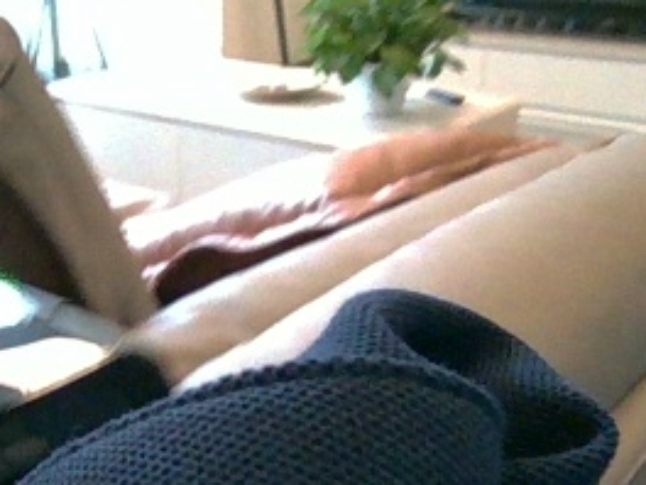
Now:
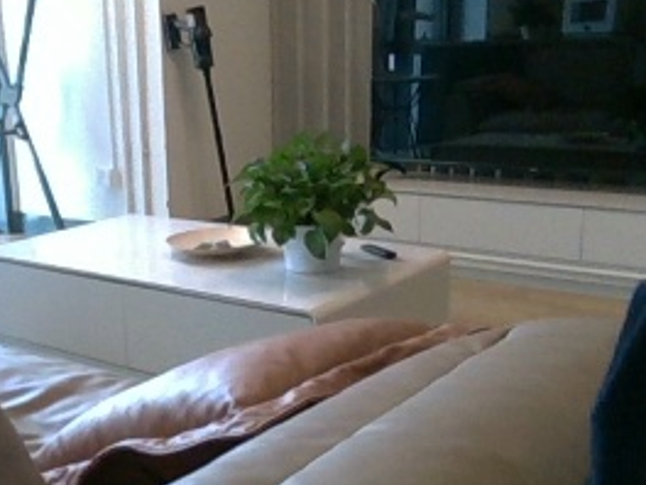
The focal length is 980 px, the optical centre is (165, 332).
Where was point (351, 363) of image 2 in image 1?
[444, 167]
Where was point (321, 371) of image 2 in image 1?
[415, 172]
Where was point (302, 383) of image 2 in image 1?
[396, 181]
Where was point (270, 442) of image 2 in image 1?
[372, 226]
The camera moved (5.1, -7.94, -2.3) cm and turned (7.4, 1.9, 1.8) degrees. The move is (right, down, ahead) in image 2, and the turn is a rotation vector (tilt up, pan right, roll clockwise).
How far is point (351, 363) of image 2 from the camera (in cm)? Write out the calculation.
Same point in image 1: (444, 167)
Lens distortion: small
Without the rotation = (444, 167) rotated by (-7.4, -1.9, -1.8) degrees = (402, 288)
Disparity in y = 288 - 363 = -75 px
Pixels from centre = 288 - 332 = -44 px
Depth = (focal length * move down - pixels from centre * move ahead) / disparity = (980 * (-7.94) - (-44) * (-2.3)) / (-75) = (-7781.2 - 101.2) / (-75) = -7882.4 / (-75) = 105.1 cm
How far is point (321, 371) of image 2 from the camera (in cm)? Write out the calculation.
Same point in image 1: (415, 172)
Lens distortion: small
Without the rotation = (415, 172) rotated by (-7.4, -1.9, -1.8) degrees = (375, 294)
Disparity in y = 294 - 371 = -77 px
Pixels from centre = 294 - 332 = -38 px
Depth = (focal length * move down - pixels from centre * move ahead) / disparity = (980 * (-7.94) - (-38) * (-2.3)) / (-77) = (-7781.2 - 87.4) / (-77) = -7868.6 / (-77) = 102.2 cm
